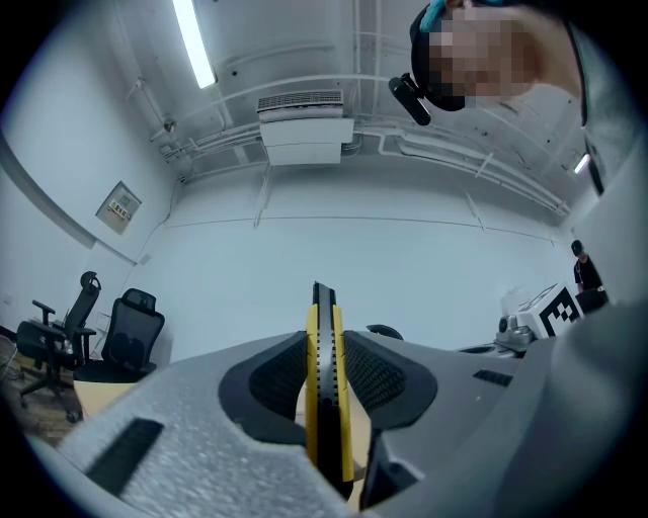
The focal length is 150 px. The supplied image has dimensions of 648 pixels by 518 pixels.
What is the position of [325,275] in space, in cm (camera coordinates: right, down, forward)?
(2.1, 15.6, 122.2)

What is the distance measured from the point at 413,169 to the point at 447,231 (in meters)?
1.10

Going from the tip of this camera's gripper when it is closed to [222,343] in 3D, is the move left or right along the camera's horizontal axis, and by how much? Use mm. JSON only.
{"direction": "left", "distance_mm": 815}

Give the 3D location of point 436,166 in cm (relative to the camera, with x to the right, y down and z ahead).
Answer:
(181.2, -143.6, 189.0)

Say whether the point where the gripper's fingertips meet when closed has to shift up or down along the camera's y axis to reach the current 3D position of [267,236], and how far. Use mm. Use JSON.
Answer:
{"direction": "up", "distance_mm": 250}

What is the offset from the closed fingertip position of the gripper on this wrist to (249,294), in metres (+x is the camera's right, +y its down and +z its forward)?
(-0.615, 0.267, 1.069)

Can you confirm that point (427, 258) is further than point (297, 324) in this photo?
Yes

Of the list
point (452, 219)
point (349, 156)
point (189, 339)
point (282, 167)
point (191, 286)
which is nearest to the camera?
point (189, 339)

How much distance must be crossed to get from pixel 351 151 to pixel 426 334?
2086 mm

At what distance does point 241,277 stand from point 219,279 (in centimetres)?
24.3

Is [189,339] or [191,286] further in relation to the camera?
[191,286]

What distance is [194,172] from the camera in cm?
186.7

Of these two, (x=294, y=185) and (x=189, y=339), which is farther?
(x=294, y=185)

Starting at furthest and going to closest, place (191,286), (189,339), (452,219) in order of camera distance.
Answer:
(452,219) → (191,286) → (189,339)

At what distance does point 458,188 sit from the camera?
1659 mm

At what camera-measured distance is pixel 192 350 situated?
0.96 meters

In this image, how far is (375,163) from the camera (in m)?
1.90

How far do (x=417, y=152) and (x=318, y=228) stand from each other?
54.47 inches

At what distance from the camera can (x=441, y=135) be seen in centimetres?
130.4

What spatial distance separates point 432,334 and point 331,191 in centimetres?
168.9

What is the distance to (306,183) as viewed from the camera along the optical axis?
5.793 ft

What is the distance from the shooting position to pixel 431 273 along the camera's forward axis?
116.3 centimetres

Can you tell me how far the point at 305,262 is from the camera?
128.4 cm

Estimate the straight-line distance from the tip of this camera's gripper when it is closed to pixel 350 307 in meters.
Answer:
1.06

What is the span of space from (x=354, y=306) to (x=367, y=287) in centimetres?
17.3

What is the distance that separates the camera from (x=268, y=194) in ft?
5.65

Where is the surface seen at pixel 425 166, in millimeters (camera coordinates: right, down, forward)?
(1559, -1368, 1864)
